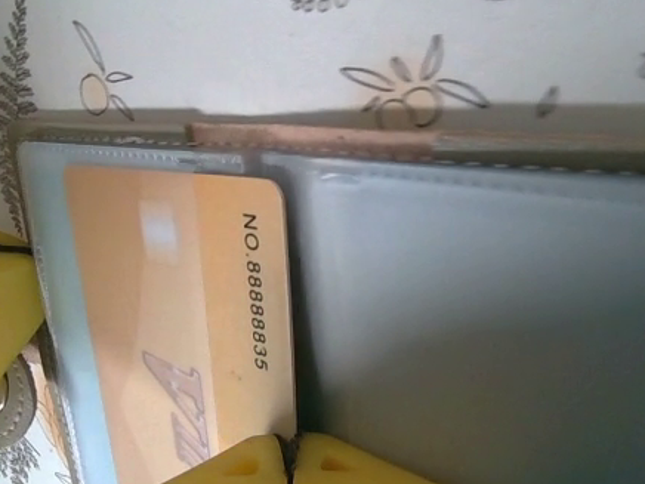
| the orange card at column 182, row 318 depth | 98 millimeters |
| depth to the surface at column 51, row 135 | 119 millimeters |
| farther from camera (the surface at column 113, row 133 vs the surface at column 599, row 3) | The surface at column 113, row 133 |
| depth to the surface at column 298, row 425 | 90 millimeters |
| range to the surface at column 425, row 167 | 72 millimeters |
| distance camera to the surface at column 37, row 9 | 111 millimeters |
